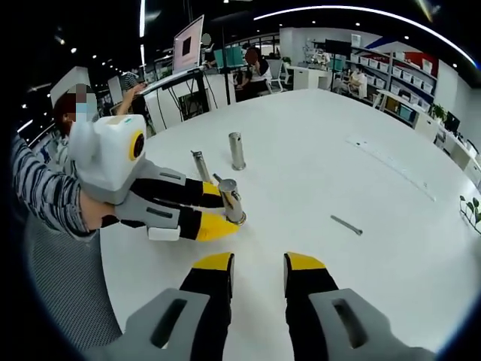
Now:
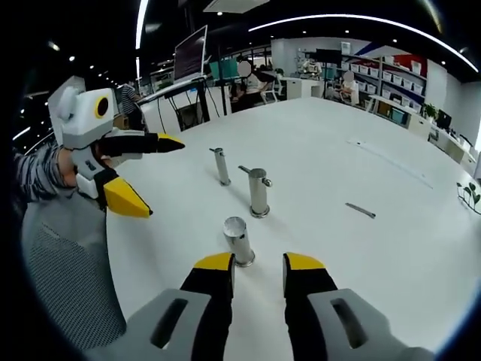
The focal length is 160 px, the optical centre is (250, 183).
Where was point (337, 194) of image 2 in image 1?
[324, 204]
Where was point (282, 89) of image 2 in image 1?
[288, 78]
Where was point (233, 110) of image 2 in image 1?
[237, 99]
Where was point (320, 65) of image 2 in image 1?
[329, 56]
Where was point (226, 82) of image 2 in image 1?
[231, 70]
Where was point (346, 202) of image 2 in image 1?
[331, 214]
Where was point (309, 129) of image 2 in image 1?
[306, 125]
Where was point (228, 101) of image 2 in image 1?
[232, 89]
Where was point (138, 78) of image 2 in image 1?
[143, 65]
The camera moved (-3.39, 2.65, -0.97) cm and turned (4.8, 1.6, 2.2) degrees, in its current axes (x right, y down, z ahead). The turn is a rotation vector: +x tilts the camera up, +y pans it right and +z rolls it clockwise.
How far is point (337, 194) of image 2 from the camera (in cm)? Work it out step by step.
Match in image 1: (324, 204)
Lens distortion: too large to triangulate
Estimated depth ≈ 22.0 cm
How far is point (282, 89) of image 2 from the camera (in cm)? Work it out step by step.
Match in image 1: (288, 78)
Lens distortion: too large to triangulate
Estimated depth ≈ 309.9 cm
